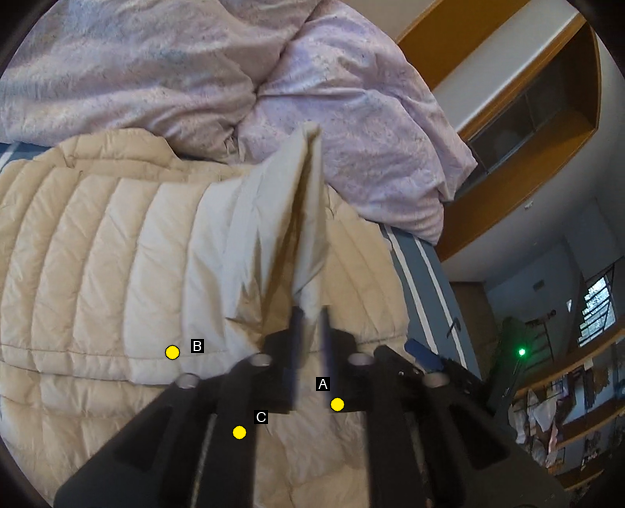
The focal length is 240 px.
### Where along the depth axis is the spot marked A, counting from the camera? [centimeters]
Measured from the camera, the spot marked A is 6.7cm away.

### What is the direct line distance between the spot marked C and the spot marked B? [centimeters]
The spot marked C and the spot marked B are 13.1cm apart.

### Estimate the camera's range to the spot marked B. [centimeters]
The range from the camera to the spot marked B is 14.5cm.

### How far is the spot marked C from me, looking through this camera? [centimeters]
The camera's distance to the spot marked C comes out to 4.7cm.

